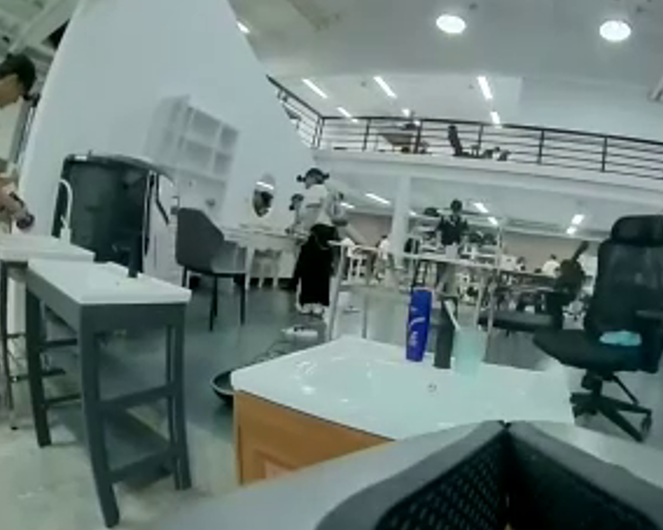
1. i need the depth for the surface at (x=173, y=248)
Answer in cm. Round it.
It's roughly 288 cm from the lens.
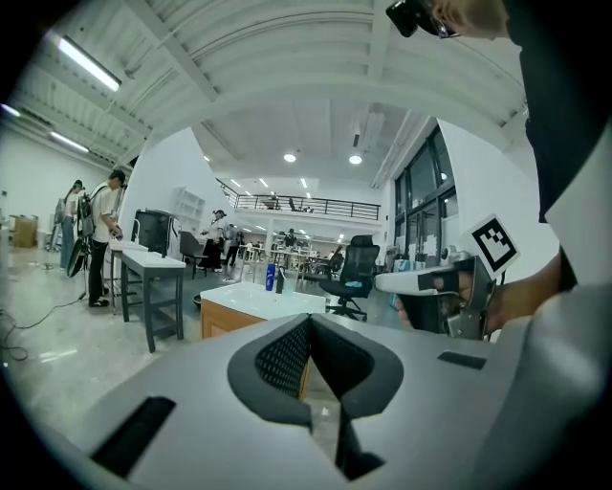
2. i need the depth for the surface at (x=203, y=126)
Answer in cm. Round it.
It's roughly 415 cm from the lens.
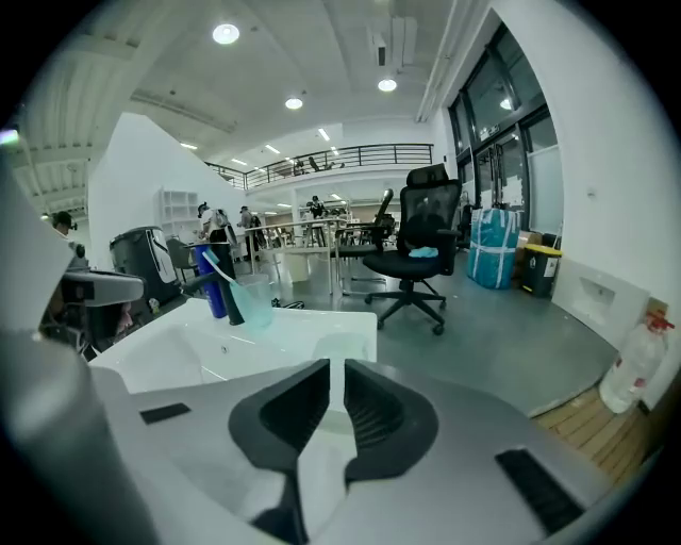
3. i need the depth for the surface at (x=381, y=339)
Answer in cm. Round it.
It's roughly 94 cm from the lens.
